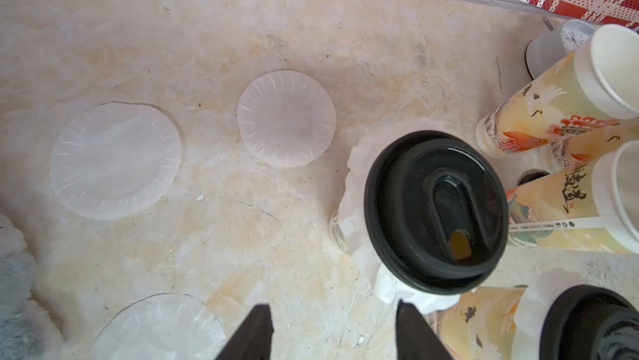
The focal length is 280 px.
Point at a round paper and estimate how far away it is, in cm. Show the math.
Position in the image: (116, 157)
Opposite edges: (109, 219), (121, 103)
Size in pixels = sqrt((121 - 109)**2 + (219 - 103)**2) = 117 px
True size ~ 11.6 cm
Distance = focal length * true size / size in pixels = 280 * 11.6 / 117 = 27.8 cm
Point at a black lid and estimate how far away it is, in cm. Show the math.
Position in the image: (435, 200)
Opposite edges: (365, 212), (508, 212)
Size in pixels = 508 - 365 = 143 px
True size ~ 8.1 cm
Distance = focal length * true size / size in pixels = 280 * 8.1 / 143 = 15.9 cm
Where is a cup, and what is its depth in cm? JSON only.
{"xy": [606, 85], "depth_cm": 24.3}
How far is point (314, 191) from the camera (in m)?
0.334
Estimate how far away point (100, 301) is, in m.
0.260
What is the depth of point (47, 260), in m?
0.260
